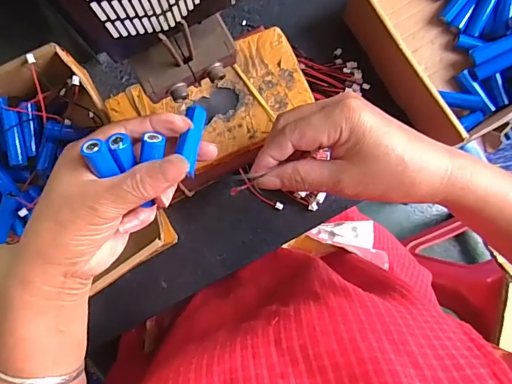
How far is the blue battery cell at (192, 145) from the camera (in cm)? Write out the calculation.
Edges: (203, 107), (187, 177)
Physical size ≈ 4.5 cm
Apparent size = √((203 − 187)² + (177 − 107)²) = 72 px
Focal length ≈ 420 px
Distance = focal length × physical size ÷ apparent size = 420 × 4.5 ÷ 72 = 26.2 cm
